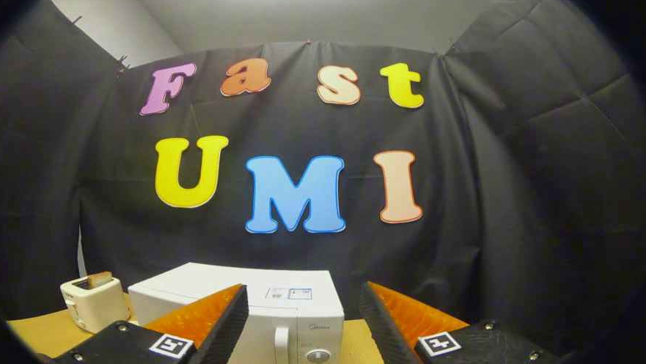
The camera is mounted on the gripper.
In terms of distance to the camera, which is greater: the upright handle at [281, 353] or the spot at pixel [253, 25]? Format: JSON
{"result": "spot at pixel [253, 25]"}
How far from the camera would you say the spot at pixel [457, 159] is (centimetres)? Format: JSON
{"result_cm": 78.1}
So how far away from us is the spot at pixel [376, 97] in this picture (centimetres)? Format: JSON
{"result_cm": 92.2}
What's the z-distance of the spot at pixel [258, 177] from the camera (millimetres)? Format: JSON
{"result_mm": 809}
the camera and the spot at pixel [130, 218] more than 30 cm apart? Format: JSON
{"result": true}
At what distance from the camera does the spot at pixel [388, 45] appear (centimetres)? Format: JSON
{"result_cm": 107.4}
